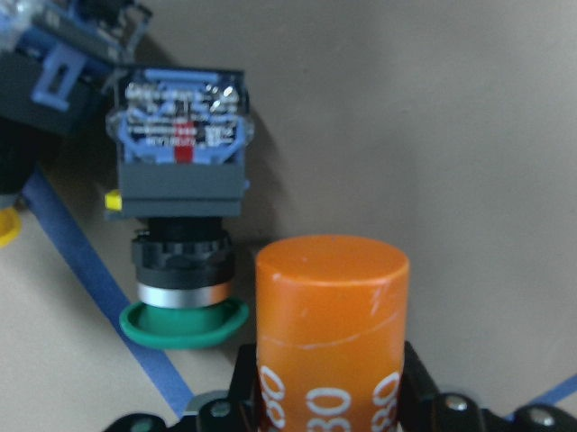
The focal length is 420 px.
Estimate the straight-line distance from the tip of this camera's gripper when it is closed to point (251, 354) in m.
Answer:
0.031

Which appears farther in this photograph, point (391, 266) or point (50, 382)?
point (50, 382)

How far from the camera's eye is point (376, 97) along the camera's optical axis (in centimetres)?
15.0

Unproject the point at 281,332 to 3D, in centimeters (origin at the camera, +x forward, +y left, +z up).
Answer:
(11.6, 0.3, -3.2)

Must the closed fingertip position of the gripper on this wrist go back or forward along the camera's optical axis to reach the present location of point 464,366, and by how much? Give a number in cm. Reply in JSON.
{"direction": "forward", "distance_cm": 2.8}

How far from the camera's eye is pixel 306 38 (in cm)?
14.0

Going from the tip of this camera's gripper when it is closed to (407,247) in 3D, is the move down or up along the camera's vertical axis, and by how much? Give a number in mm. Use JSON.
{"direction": "up", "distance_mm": 46}

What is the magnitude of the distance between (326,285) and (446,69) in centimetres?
9.6

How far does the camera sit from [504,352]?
190 mm

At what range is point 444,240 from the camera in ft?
0.557

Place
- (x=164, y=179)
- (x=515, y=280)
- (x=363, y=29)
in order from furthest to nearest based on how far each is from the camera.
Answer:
(x=515, y=280) → (x=363, y=29) → (x=164, y=179)

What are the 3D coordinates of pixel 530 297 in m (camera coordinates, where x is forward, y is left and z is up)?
(0.185, -0.106, -0.036)

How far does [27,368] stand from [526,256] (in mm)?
202

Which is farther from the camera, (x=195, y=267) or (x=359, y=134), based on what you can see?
(x=359, y=134)

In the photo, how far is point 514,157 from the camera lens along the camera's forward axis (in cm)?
16.6

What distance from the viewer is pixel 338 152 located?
15.2cm

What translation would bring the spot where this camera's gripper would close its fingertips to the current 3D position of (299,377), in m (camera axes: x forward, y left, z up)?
(-0.045, 0.010, 0.013)

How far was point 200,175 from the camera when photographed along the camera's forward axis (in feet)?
0.352

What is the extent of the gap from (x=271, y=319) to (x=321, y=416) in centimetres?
3.0

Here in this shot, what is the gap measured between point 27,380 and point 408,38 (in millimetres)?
184

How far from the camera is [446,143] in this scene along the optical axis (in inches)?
6.27

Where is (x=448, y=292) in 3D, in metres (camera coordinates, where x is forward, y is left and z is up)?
(0.177, -0.066, -0.031)

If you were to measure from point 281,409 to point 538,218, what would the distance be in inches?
5.21

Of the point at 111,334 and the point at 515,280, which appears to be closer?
the point at 111,334

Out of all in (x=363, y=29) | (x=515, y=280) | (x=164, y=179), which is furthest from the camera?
(x=515, y=280)

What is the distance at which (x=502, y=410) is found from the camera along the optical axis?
7.85 inches

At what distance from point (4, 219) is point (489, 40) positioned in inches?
6.73
